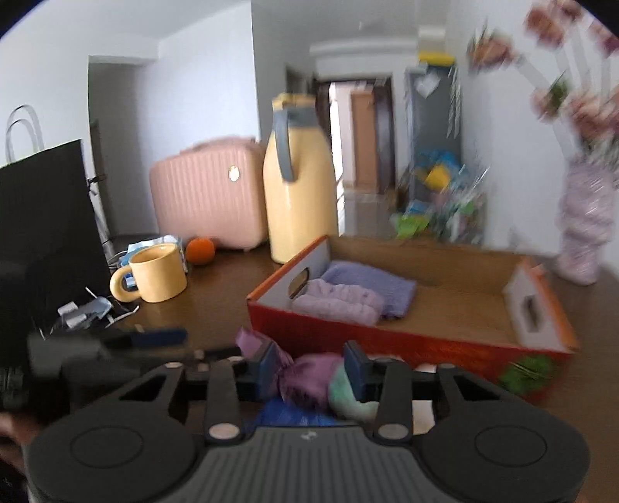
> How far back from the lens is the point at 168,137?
The z-distance from the camera to the point at 168,137 is 2.85 m.
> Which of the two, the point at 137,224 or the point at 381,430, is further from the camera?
Between the point at 381,430 and the point at 137,224, the one that lies farther from the camera is the point at 137,224.
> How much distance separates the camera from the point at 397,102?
Looking through the camera, the point at 397,102 is about 3.79 m away.
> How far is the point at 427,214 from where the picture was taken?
From the viewpoint of this photo, the point at 427,214 is 2.63 m away.
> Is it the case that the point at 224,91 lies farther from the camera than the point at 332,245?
Yes.
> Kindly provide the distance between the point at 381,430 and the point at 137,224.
The estimated distance from the point at 137,224 to the point at 381,430 is 4.41 m.
